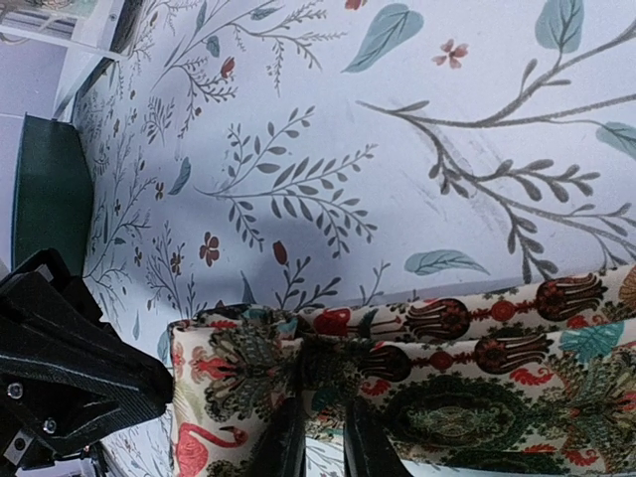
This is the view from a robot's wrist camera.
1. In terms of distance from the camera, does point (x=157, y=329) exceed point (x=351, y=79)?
Yes
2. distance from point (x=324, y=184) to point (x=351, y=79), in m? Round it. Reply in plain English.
0.04m or so.
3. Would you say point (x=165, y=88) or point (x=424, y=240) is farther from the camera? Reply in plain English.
Point (x=165, y=88), it's more distant.
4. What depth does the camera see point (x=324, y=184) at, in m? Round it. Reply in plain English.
Depth: 0.12m.
